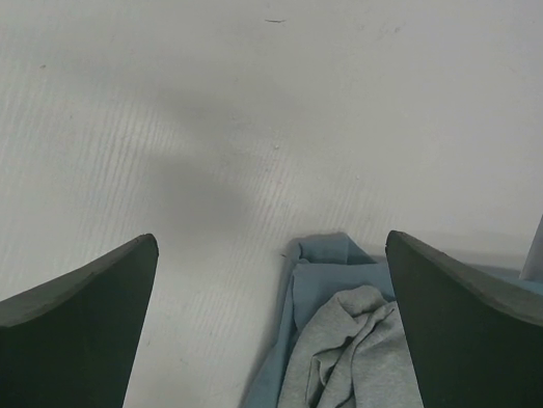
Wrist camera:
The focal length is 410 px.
the spot at (449, 186) depth: 34 centimetres
estimated depth of the spot at (195, 329): 31 centimetres
the spot at (30, 362) range from camera: 8 centimetres
measured depth of the spot at (330, 226): 32 centimetres
dist the spot at (262, 115) to the spot at (195, 329): 17 centimetres
viewer distance to the spot at (300, 160): 31 centimetres
lens-to-spot at (348, 128) distance: 31 centimetres
